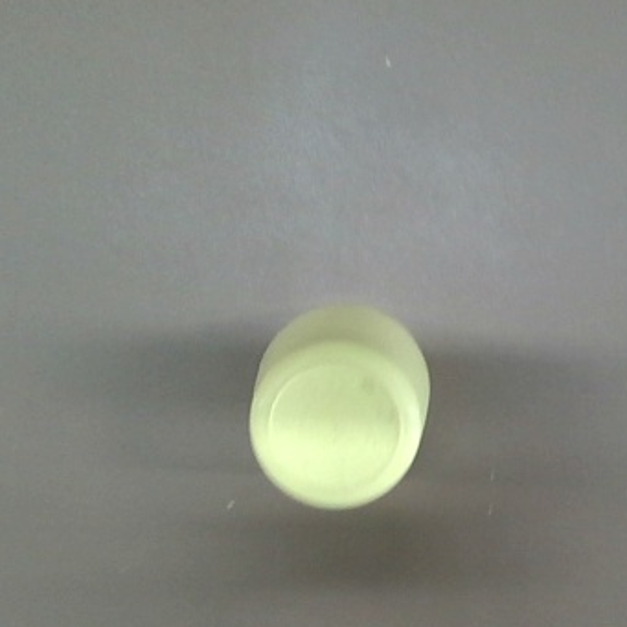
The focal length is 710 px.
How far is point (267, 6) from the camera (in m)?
0.29
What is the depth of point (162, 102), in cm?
29.1
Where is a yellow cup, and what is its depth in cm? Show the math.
Position in the image: (341, 398)
Edges: (256, 390), (424, 423)
Span in the image = √((424 - 256)² + (423 - 390)²) = 171 px
True span ≈ 5.6 cm
Depth = focal length · true span / span in the image = 710 · 5.6 / 171 = 23.3 cm
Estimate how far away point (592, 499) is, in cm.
32.7
